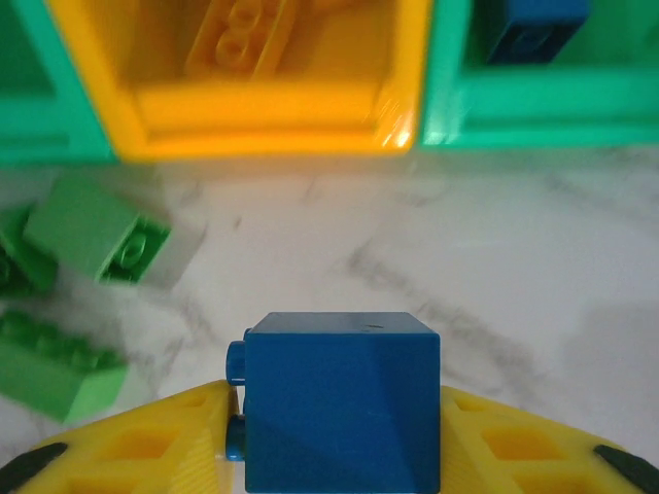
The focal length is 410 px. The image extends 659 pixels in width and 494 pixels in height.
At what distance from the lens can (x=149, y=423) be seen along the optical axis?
0.071 metres

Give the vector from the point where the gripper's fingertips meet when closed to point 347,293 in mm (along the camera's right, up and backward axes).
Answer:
(8, 17, -89)

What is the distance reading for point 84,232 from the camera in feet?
0.524

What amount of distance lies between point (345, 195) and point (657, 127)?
123mm

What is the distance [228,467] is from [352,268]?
0.112 m

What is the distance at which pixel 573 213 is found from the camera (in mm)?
182

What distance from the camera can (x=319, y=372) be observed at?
8.0 centimetres

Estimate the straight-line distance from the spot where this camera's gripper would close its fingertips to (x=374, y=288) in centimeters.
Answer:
9.2

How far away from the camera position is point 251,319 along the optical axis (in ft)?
0.598

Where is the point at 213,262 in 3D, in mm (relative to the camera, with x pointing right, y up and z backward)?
(-53, -6, -187)

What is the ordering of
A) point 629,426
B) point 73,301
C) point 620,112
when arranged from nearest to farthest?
1. point 620,112
2. point 629,426
3. point 73,301

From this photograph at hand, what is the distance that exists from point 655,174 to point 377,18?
148 millimetres

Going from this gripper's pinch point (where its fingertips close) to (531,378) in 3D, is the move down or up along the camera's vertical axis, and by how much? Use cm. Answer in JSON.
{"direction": "down", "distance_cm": 1.9}

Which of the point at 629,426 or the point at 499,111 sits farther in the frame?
the point at 629,426

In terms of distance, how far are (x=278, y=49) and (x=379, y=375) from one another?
158mm

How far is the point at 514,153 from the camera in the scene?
0.612 ft

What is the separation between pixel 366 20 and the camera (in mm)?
195

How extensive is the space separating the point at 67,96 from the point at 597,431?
0.814 feet

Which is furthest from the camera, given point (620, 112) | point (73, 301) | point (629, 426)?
point (73, 301)

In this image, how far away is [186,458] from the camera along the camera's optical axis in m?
0.061

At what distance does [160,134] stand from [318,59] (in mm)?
85

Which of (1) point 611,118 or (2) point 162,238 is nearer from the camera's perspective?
(1) point 611,118

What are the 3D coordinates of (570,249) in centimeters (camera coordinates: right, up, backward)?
(10.8, 0.0, -17.9)

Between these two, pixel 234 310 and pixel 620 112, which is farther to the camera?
pixel 234 310

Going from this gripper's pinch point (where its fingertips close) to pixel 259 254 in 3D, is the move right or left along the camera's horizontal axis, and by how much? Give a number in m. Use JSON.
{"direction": "left", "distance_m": 0.032}

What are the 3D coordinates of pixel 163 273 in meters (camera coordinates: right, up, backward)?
(-0.077, -0.011, -0.187)

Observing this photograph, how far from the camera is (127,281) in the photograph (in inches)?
7.02
